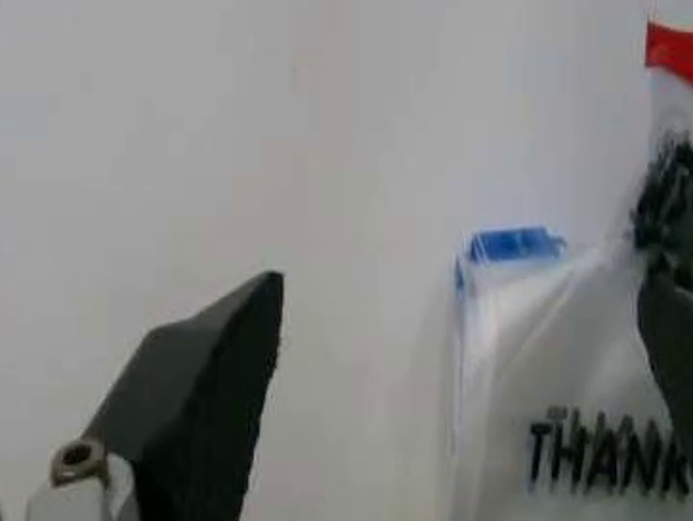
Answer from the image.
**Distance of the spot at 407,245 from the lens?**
436 mm

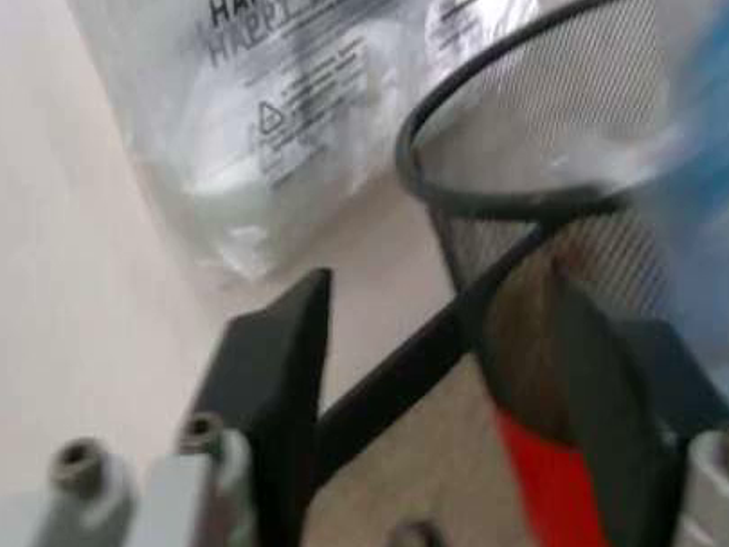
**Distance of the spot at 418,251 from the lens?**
575 mm

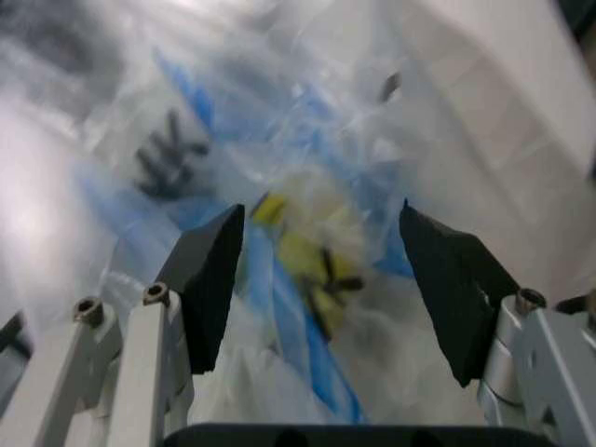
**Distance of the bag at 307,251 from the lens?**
209 mm

